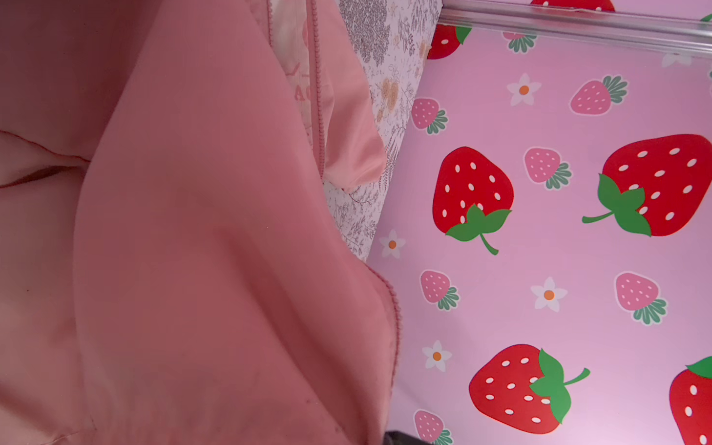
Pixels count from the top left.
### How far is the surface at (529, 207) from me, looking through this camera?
Around 656 mm

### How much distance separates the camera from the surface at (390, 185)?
Around 773 mm

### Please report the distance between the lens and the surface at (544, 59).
Around 689 mm

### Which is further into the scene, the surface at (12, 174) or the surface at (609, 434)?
The surface at (609, 434)

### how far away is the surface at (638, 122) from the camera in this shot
Around 610 mm

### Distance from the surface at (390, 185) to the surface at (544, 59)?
Around 388 mm

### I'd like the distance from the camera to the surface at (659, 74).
Around 610 mm

